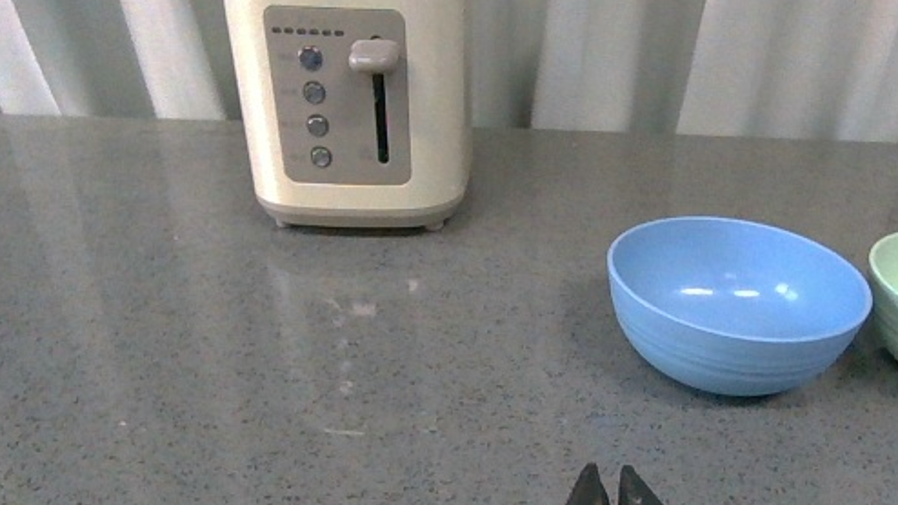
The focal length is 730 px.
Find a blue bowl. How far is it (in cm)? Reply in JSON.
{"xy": [738, 306], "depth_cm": 42.5}
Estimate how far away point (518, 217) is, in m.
0.56
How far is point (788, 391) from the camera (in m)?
0.38
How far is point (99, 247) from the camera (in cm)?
49.0
